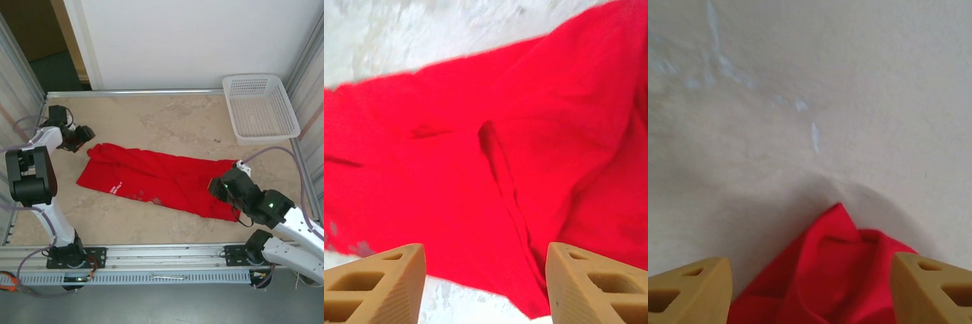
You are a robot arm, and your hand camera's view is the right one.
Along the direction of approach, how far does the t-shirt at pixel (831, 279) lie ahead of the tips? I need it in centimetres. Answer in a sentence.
Along the gripper's pointing direction, the t-shirt at pixel (831, 279) lies ahead of the fingertips by 2.9 centimetres.
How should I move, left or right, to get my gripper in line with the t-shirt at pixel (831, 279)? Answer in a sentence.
The t-shirt at pixel (831, 279) lies to the gripper's right.
